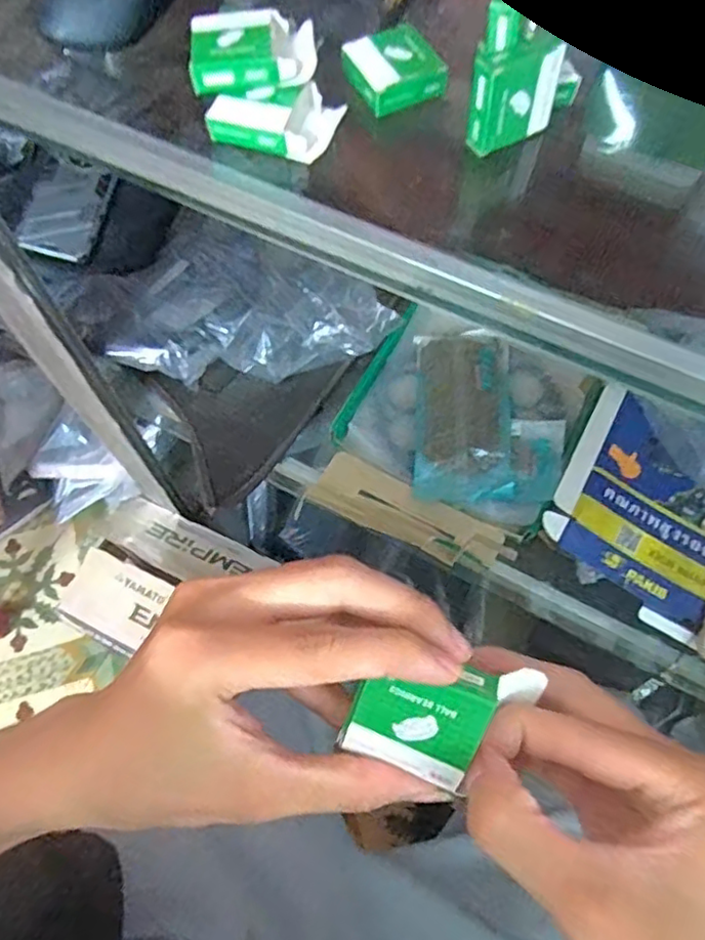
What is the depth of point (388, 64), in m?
0.36
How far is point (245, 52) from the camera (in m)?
0.34
